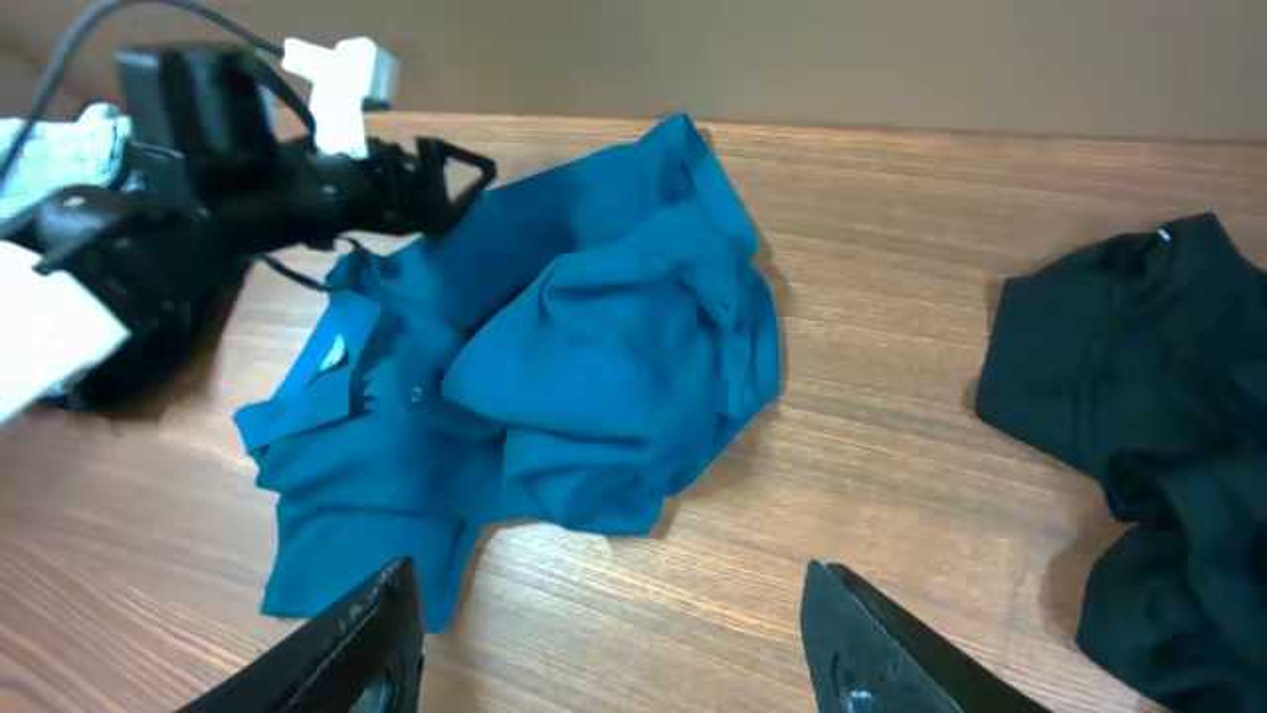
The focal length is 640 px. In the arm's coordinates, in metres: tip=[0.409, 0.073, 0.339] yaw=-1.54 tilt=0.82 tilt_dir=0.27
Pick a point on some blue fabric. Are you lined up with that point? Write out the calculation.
Blue fabric: at (535, 373)
Going straight down, the gripper lands at: (757, 595)
Gap right in the image ≈ -0.132 m
Gap up in the image ≈ 0.136 m
Image right, in the arm's axes = (cos(yaw), sin(yaw)) = (cos(-1.54), sin(-1.54)) = (0.031, -1.000)
Image up, in the arm's axes = (-sin(yaw), cos(yaw)) = (1.000, 0.031)
Move = gap right × image right + gap up × image up = -0.132 × (0.031, -1.000) + 0.136 × (1.000, 0.031) = (0.132, 0.136) m
New position = tip + move = (0.409, 0.073) + (0.132, 0.136) = (0.541, 0.209) m
Distance to move = √(0.132² + 0.136²) = 0.190 m
Lined up (within 0.02 m)? 0.190 ≥ 0.02, so no
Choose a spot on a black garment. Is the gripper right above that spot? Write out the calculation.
Black garment: at (1123, 375)
Going straight down, the gripper lands at: (757, 595)
Gap right in the image ≈ 0.220 m
Gap up in the image ≈ 0.122 m
Image right, in the arm's axes = (cos(yaw), sin(yaw)) = (cos(-1.54), sin(-1.54)) = (0.031, -1.000)
Image up, in the arm's axes = (-sin(yaw), cos(yaw)) = (1.000, 0.031)
Move = gap right × image right + gap up × image up = 0.220 × (0.031, -1.000) + 0.122 × (1.000, 0.031) = (0.129, -0.216) m
New position = tip + move = (0.409, 0.073) + (0.129, -0.216) = (0.538, -0.143) m
Distance to move = √(0.129² + (-0.216)²) = 0.252 m
Lined up (within 0.02 m)? 0.252 ≥ 0.02, so no
